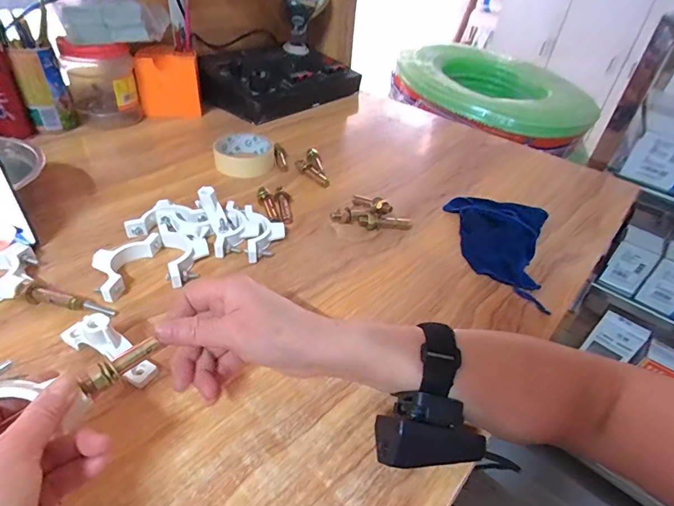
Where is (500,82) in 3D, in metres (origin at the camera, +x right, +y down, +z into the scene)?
(0.499, -0.521, 1.239)

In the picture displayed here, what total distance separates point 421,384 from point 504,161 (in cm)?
61.7

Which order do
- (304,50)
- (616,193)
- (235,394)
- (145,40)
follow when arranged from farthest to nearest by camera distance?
(304,50), (616,193), (145,40), (235,394)

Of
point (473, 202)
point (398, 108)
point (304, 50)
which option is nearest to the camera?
point (473, 202)

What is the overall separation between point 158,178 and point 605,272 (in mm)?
816

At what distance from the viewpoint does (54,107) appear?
24.32 inches

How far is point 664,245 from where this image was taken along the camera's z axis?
740mm

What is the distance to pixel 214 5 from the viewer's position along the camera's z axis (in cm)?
82.8

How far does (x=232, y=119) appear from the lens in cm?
74.3

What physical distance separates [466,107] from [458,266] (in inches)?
23.05

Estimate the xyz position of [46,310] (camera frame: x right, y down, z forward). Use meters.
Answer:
(-0.257, 0.051, 0.360)

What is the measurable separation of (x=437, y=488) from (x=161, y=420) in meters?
0.20

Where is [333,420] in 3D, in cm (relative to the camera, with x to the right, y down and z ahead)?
(-0.3, 12.6, 30.5)

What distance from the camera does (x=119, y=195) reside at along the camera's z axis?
522mm

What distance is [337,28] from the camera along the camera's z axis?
91.8cm

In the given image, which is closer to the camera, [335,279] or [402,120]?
[335,279]

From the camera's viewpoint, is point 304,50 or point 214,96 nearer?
point 214,96

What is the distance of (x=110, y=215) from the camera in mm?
489

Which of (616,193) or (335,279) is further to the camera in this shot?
(616,193)

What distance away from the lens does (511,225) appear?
472 mm

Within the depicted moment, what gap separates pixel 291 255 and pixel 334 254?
0.05 meters

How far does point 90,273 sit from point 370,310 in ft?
0.90

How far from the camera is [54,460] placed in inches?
8.62
